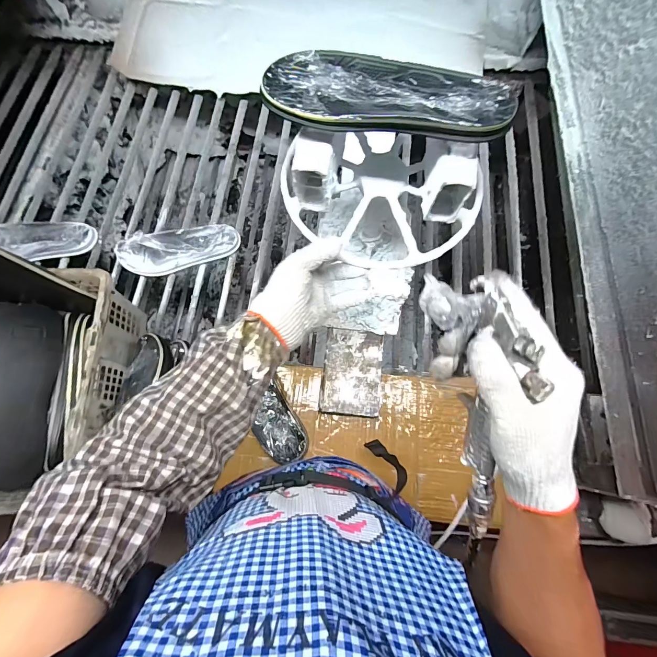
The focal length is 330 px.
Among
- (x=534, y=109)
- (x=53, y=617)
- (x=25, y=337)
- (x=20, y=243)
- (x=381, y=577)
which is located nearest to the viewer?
(x=53, y=617)

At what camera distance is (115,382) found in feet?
1.866

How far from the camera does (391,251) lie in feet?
2.100

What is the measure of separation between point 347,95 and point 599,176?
0.496 meters

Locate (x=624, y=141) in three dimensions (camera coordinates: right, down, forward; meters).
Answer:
(0.473, -0.298, 0.528)

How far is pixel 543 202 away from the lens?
0.791 m

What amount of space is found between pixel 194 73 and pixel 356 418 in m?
1.001

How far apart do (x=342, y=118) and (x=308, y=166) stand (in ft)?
0.200

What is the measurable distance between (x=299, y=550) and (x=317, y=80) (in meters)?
0.461

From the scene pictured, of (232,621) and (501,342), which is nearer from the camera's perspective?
(232,621)

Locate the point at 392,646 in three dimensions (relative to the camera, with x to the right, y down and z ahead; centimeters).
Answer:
(3.9, 19.3, 20.3)

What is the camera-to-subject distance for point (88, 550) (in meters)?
0.221

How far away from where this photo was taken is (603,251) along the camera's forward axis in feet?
1.819

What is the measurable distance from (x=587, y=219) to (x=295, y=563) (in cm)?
69.8

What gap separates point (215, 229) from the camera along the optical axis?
768 mm

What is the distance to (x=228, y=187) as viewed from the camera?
123.6cm

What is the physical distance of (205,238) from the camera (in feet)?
2.488

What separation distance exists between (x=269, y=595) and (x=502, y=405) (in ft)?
0.656

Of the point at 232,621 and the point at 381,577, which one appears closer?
the point at 232,621

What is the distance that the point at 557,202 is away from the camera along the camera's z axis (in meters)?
0.785

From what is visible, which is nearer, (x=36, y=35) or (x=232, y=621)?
(x=232, y=621)

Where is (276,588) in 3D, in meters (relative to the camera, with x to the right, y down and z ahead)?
(-0.035, 0.173, 0.223)

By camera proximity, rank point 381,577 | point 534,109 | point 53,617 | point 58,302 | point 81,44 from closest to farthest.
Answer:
1. point 53,617
2. point 381,577
3. point 58,302
4. point 534,109
5. point 81,44
